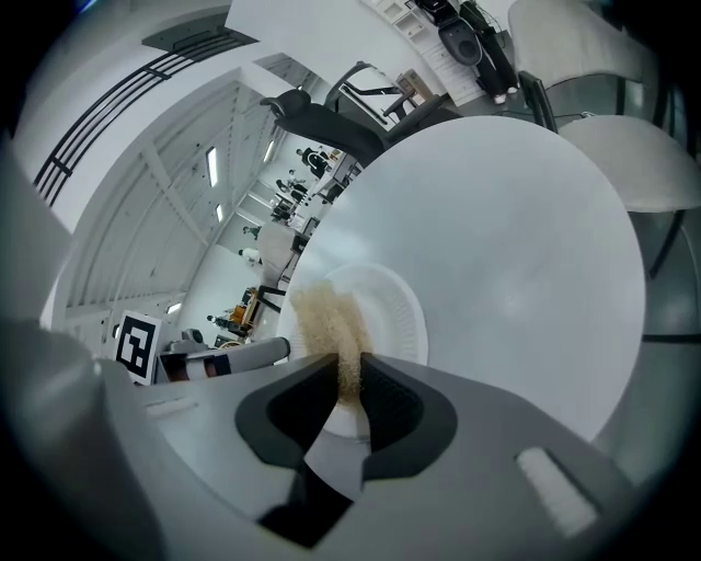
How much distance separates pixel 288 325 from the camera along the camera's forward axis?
31.7 centimetres

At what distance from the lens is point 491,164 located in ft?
0.33

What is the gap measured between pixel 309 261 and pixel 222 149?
13.249ft

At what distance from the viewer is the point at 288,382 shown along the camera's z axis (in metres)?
0.07

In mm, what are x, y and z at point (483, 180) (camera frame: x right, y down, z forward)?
(108, -79, 104)

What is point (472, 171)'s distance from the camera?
0.379 feet

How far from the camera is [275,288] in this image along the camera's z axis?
108.5cm

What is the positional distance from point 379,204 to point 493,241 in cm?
16.5

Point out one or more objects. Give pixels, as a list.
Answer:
- plate (389, 312)

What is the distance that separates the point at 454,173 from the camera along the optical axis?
0.435ft

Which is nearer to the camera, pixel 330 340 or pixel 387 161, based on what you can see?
pixel 330 340

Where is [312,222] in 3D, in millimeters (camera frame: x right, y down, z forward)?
(-389, -533, 1605)

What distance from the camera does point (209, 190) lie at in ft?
9.31

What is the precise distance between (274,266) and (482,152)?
1145mm

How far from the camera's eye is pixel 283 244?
0.95 metres

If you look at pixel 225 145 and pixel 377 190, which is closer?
pixel 377 190

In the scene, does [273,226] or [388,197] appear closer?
[388,197]

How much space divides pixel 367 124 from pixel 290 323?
1746 mm
